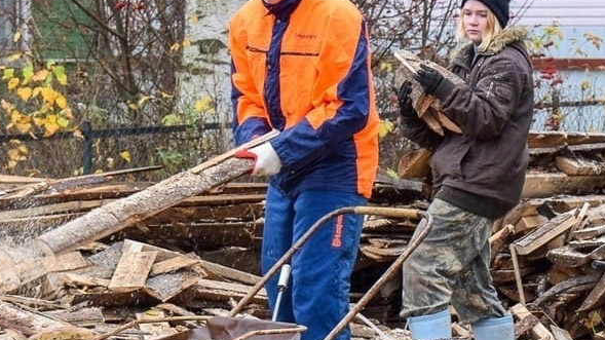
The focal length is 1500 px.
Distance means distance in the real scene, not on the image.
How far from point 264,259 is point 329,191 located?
0.50 m

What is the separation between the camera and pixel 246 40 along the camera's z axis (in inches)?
259

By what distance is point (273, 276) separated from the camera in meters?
6.67

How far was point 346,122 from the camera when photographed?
6.31m

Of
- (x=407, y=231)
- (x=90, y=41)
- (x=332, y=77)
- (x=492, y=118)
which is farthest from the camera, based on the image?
(x=90, y=41)

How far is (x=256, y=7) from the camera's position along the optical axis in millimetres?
6554

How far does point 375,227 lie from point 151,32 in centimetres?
437

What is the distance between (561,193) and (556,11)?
50.9 ft

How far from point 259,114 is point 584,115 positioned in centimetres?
1069

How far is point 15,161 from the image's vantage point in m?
12.1

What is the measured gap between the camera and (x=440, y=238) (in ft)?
25.2

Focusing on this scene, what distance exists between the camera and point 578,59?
2187cm

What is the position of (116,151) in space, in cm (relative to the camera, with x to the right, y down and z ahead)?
(-146, -14, 1193)

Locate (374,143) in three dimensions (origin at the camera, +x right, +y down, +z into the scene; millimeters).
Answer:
(315, -117, 6588)

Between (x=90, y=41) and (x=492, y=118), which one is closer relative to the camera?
(x=492, y=118)

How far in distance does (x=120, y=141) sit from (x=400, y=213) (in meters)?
5.90

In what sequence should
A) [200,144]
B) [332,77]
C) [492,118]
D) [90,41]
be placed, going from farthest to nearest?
[90,41] > [200,144] > [492,118] > [332,77]

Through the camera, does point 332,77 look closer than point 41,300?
Yes

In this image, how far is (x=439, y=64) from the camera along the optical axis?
8.12 m

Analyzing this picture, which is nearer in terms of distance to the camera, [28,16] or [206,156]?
[206,156]

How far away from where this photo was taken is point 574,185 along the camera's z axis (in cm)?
1028

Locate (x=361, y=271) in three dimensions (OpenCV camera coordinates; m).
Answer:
(0.38, 0.66, 9.70)

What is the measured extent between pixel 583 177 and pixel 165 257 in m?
3.21
